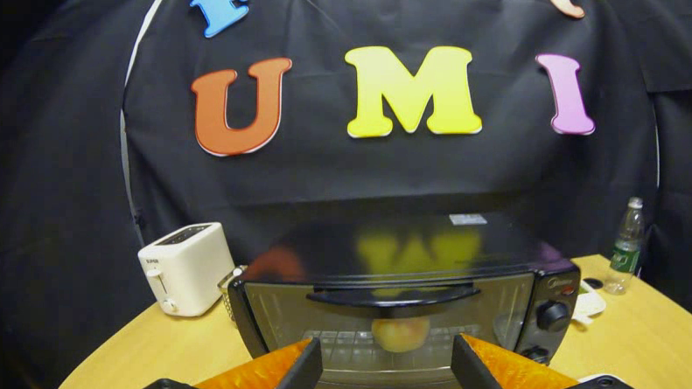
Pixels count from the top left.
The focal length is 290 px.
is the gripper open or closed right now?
it's open
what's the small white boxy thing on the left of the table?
a toaster
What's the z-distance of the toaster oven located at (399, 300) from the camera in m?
~0.173 metres
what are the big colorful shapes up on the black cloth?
letters
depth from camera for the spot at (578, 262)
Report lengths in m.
~0.453 metres
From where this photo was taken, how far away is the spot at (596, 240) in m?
~0.550 metres
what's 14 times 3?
42
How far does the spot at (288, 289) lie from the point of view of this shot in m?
~0.204 metres
